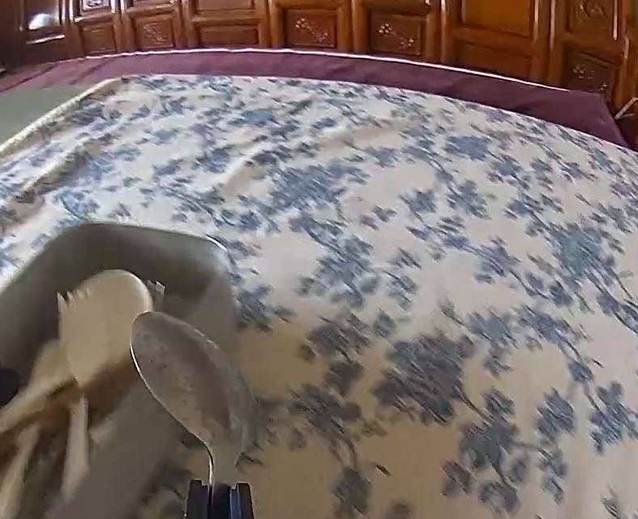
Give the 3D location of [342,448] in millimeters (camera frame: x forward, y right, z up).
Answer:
(228, 13, -90)

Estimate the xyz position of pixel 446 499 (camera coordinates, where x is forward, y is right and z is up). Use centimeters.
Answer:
(20.7, 6.3, -10.6)

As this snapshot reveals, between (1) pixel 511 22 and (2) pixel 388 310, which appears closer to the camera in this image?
(2) pixel 388 310

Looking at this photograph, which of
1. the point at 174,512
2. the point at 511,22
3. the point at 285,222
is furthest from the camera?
the point at 511,22

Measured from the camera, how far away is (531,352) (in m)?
0.28

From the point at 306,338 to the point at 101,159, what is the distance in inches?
13.37

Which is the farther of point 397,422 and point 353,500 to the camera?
point 397,422

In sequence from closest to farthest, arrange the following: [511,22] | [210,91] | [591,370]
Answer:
[591,370] → [210,91] → [511,22]

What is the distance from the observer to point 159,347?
0.16 meters

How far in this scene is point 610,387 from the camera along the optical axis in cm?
26.0

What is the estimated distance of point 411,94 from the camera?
24.09 inches

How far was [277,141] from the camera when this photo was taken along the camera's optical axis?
0.49 m

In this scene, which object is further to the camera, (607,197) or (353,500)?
(607,197)

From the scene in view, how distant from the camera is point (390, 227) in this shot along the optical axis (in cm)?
37.4

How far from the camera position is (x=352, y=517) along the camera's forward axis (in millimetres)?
199

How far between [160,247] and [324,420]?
0.14 meters

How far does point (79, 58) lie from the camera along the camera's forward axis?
145.4 cm

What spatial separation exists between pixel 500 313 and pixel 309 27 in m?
1.14

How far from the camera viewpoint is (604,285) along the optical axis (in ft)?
1.09

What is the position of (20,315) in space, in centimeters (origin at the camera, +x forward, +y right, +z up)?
(25.5, -17.5, -2.7)

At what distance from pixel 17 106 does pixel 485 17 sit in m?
1.03

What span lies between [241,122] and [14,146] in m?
0.30

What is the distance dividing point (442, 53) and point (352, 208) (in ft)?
3.10
